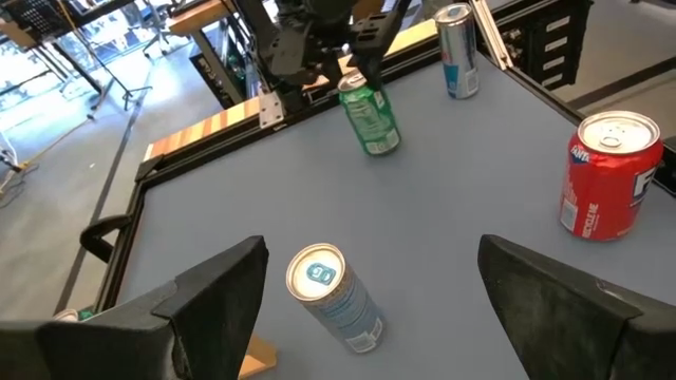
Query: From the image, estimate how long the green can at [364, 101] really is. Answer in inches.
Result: 5.4 inches
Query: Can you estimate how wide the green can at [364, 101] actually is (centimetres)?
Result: 6.2 centimetres
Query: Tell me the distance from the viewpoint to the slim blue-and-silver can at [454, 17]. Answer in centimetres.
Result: 51.0 centimetres
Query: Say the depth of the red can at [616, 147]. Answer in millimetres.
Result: 274 millimetres
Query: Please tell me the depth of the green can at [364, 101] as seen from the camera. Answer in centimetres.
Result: 48.0 centimetres
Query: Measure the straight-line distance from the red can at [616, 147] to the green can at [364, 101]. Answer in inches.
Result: 11.6 inches
